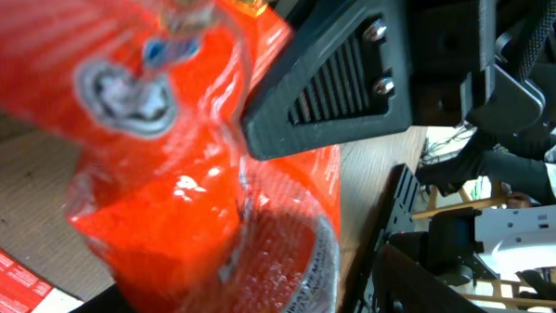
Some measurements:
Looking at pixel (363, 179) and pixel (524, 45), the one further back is pixel (363, 179).
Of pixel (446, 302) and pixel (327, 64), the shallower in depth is pixel (446, 302).
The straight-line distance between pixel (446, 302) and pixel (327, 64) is 2.9 inches.
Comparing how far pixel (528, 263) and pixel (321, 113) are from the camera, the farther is pixel (528, 263).
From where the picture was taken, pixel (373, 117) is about 4.4 inches away.
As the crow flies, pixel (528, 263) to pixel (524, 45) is 11.0 inches.
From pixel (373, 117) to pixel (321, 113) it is 0.9 inches.
